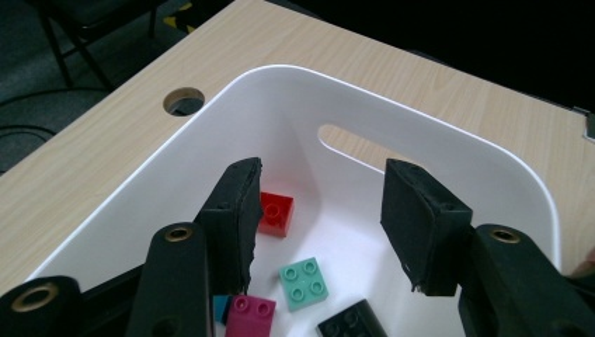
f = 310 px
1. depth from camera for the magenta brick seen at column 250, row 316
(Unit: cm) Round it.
approx. 21cm
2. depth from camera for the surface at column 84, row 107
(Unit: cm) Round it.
approx. 119cm
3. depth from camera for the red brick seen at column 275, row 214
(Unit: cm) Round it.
approx. 27cm
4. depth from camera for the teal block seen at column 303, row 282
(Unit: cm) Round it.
approx. 24cm
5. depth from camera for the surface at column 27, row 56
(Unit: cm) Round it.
approx. 133cm
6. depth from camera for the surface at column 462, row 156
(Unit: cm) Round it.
approx. 17cm
